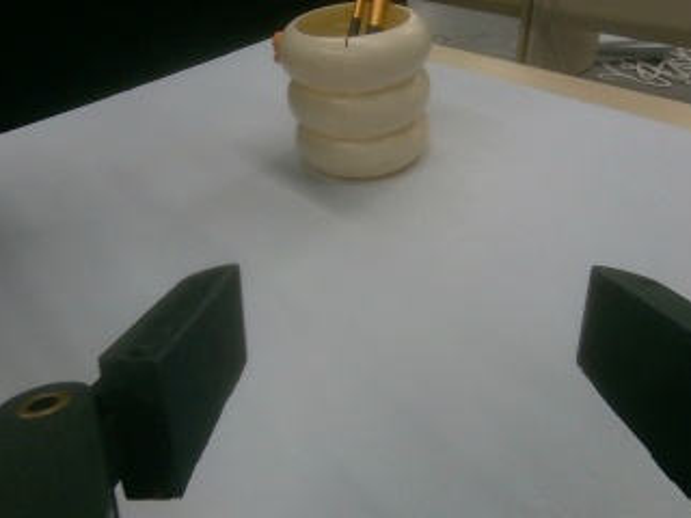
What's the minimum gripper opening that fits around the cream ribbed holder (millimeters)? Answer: 95mm
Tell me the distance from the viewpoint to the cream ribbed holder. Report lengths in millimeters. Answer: 294mm
